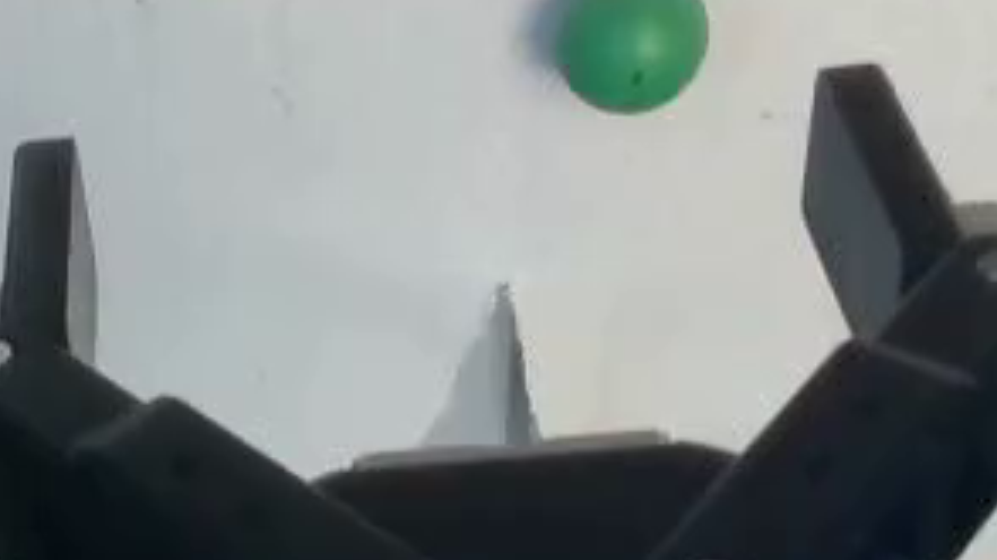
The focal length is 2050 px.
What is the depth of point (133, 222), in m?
0.681
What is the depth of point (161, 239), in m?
0.685
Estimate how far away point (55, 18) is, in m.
0.625
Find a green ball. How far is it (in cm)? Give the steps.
Pixel: (639, 25)
Edges: (557, 35), (707, 35)
Apparent size = 707 - 557 = 150 px
True size ~ 4.2 cm
Distance = focal length * true size / apparent size = 2050 * 4.2 / 150 = 57.4 cm
